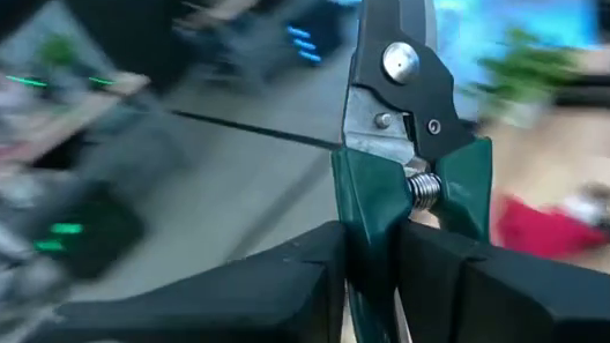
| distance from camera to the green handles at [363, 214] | 9.8 cm |
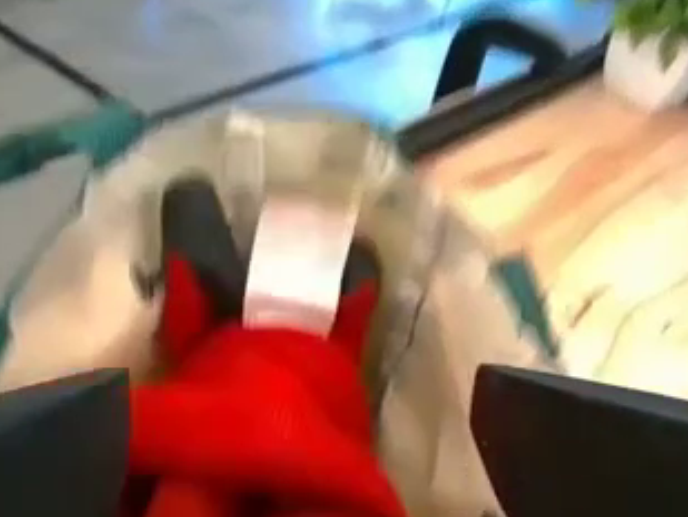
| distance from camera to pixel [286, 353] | 18.5 cm |
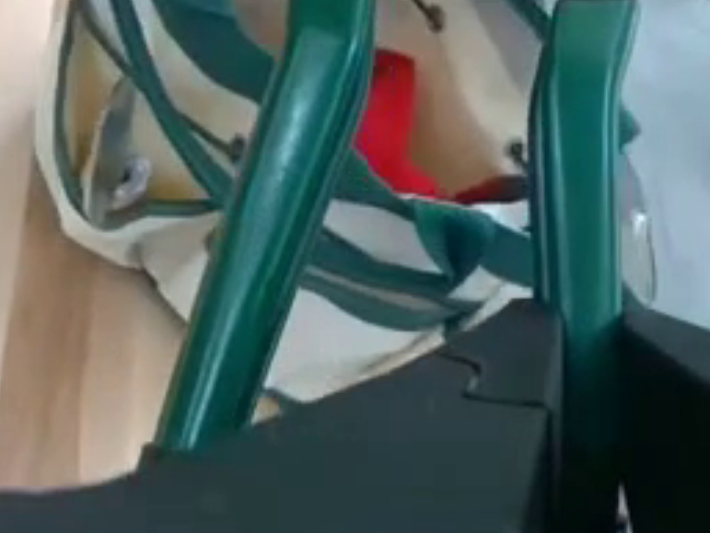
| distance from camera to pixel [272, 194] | 9.8 cm |
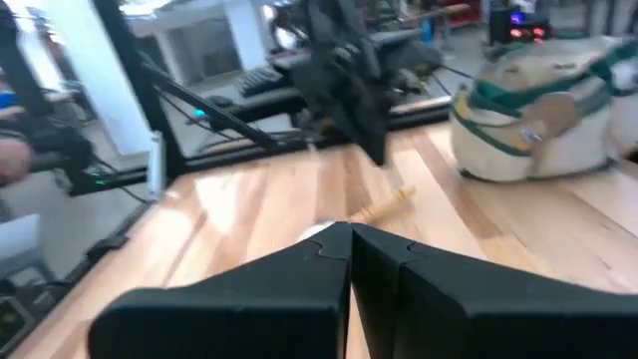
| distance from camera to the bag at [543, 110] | 33.1 cm |
